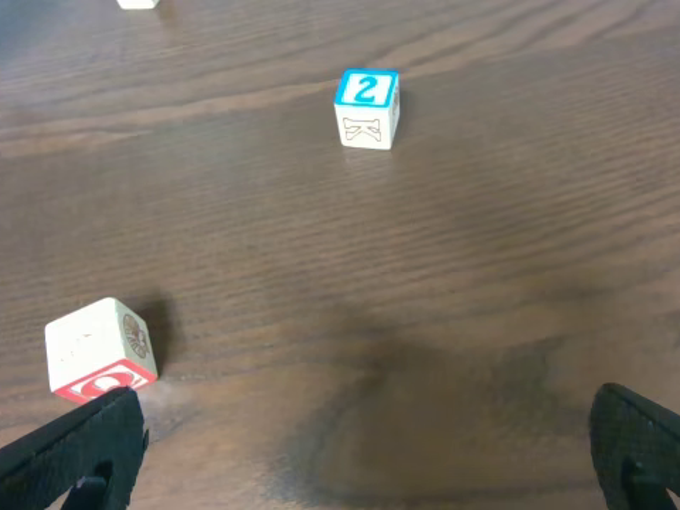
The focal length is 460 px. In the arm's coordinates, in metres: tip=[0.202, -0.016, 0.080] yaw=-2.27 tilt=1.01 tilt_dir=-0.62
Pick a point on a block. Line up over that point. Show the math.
Block: pixel (101, 360)
Going straight down, the gripper lands at: (388, 479)
Error right in the image ≈ -0.109 m
Error up in the image ≈ 0.038 m
Image right, in the arm's axes = (cos(yaw), sin(yaw)) = (cos(-2.27), sin(-2.27)) = (-0.644, -0.765)
Image up, in the arm's axes = (-sin(yaw), cos(yaw)) = (0.765, -0.644)
Move = error right × image right + error up × image up = -0.109 × (-0.644, -0.765) + 0.038 × (0.765, -0.644) = (0.099, 0.059) m
Target = tip + move = (0.202, -0.016) + (0.099, 0.059) = (0.301, 0.043) m
Distance to move = √(0.099² + 0.059²) = 0.115 m
Lined up to begin with (within 0.02 m)? 0.115 ≥ 0.02, so no
